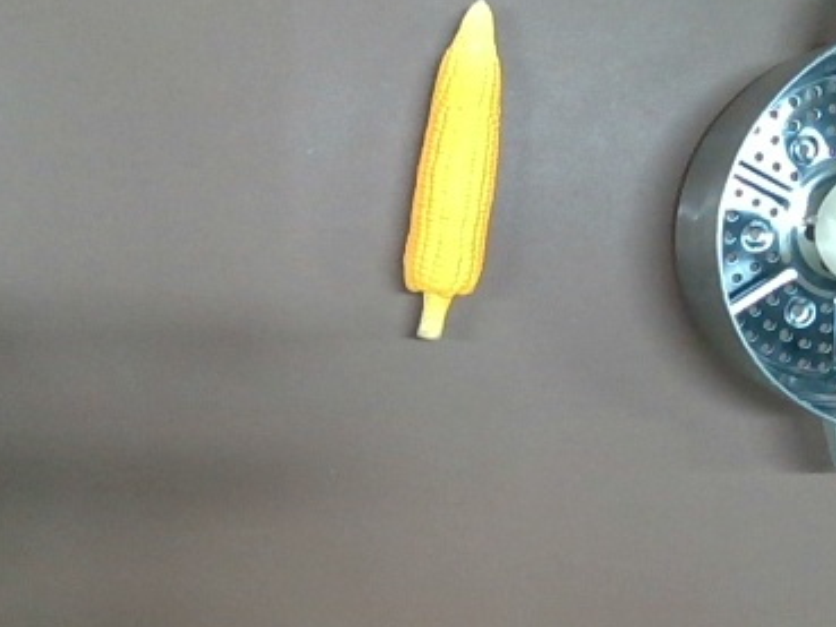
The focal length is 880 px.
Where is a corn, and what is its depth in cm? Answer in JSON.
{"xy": [442, 261], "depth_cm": 54.3}
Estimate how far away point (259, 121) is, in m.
0.563
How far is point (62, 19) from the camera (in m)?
0.550
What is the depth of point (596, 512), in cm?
61.6
